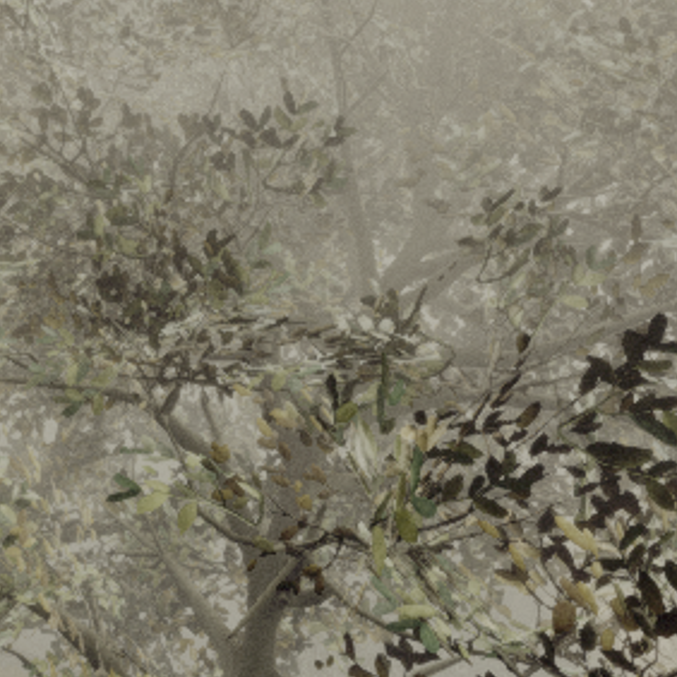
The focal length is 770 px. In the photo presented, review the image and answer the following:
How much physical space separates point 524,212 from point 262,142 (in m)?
2.79

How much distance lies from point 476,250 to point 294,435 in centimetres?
249

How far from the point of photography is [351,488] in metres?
8.59

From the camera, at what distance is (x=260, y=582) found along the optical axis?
24.6 feet

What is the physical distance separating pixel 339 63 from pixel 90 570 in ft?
19.8

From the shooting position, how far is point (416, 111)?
9.67 metres

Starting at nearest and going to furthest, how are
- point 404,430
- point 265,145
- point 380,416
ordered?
point 380,416
point 404,430
point 265,145

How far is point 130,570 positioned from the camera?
382 inches

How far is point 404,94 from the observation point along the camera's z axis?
1134 centimetres

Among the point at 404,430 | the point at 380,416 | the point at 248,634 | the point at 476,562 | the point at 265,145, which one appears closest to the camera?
the point at 380,416

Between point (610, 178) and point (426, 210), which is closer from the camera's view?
point (610, 178)

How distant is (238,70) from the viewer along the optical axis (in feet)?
47.6

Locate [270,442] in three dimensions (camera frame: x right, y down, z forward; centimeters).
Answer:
(-38, 51, 416)

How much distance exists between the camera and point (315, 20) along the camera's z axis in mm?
9983

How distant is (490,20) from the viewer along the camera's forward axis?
9371mm

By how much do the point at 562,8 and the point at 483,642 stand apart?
6.50 metres

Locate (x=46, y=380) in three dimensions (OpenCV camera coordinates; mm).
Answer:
(-1934, 271, 4946)

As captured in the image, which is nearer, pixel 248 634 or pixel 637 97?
pixel 637 97

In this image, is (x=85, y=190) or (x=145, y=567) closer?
(x=85, y=190)

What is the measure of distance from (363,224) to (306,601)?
13.8ft

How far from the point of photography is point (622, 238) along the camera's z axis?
328 inches

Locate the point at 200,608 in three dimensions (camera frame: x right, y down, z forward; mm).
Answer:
(-1471, 2661, 8290)

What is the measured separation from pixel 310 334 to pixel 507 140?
5609 millimetres
